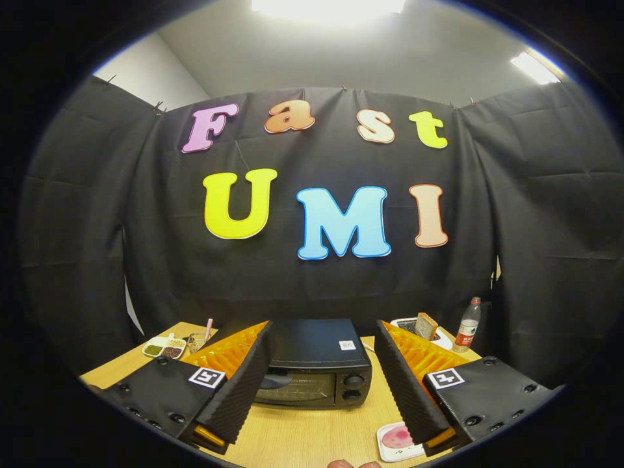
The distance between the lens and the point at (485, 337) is 26.1 inches.
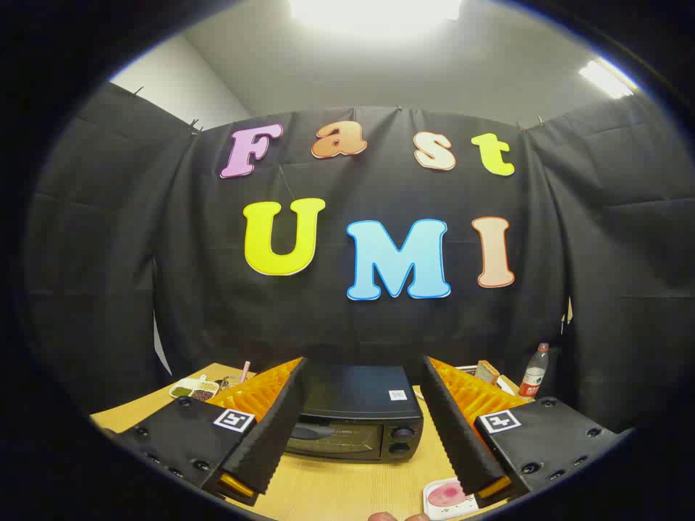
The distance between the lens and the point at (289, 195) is 31.9 inches.
